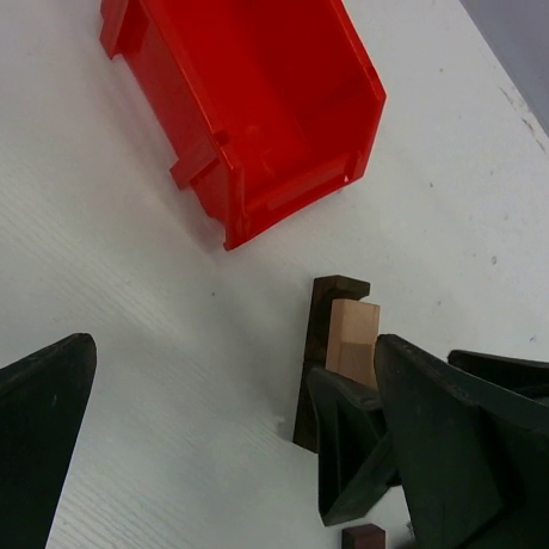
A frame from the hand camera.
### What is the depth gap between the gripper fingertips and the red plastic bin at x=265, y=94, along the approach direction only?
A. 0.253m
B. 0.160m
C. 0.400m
A

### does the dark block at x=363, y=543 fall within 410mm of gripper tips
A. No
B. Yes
B

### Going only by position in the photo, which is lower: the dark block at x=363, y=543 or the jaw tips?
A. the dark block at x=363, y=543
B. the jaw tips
A

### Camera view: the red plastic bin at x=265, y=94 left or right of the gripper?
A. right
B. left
A

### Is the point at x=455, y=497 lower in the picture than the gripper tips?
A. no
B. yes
B

